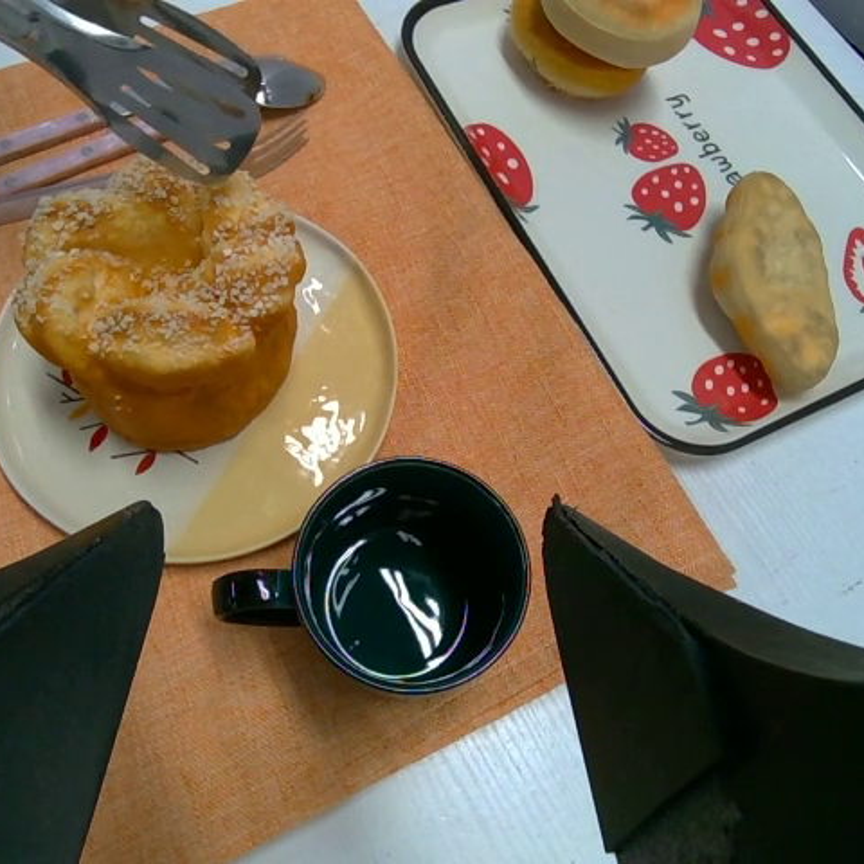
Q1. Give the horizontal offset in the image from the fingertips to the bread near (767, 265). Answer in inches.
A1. right 8.3 inches

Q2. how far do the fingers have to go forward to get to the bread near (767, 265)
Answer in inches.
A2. ~9.1 inches

